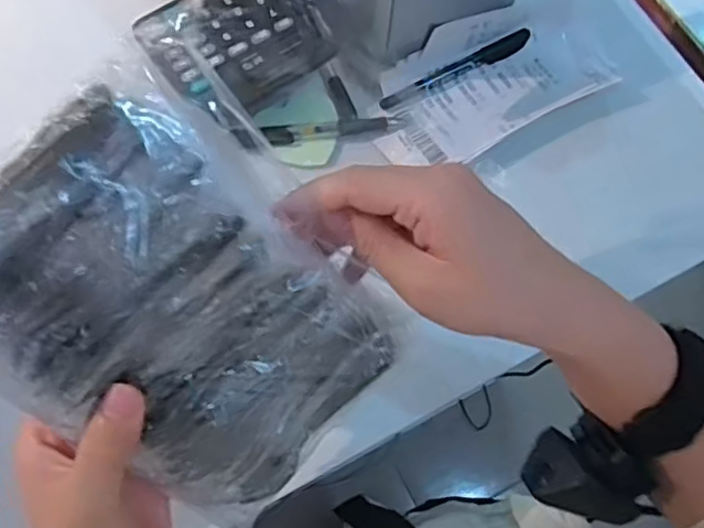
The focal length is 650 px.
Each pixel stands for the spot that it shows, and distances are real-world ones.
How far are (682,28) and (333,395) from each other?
5.024 ft

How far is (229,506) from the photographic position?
312 millimetres

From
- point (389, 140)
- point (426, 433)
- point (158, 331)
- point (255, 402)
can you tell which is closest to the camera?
point (158, 331)

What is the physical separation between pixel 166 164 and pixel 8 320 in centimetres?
8.1

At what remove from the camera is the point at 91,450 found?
0.861 ft

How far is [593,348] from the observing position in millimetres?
296

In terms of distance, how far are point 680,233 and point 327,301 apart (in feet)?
1.120

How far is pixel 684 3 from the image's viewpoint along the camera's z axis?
1484mm

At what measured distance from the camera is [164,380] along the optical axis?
0.279 metres

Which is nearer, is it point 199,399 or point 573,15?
point 199,399

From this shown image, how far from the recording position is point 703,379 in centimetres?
31.1

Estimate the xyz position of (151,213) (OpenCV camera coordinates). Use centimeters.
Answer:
(-7.8, -2.0, 25.4)

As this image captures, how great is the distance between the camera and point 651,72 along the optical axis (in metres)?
0.557

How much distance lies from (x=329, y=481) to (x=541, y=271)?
1.018 m

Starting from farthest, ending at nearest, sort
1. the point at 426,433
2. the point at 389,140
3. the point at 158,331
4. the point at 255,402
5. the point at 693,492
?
the point at 426,433 → the point at 389,140 → the point at 693,492 → the point at 255,402 → the point at 158,331

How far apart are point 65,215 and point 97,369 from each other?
6.2 cm

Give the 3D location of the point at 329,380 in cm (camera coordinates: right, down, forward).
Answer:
(-1.1, 5.7, 32.2)

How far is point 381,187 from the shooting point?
280 mm

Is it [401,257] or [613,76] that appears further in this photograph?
[613,76]

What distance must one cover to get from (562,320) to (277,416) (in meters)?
0.138

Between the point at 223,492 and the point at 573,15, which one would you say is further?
the point at 573,15

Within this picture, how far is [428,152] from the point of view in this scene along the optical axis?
0.508m

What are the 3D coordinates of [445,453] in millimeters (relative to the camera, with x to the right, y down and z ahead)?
(172, 349, 1217)
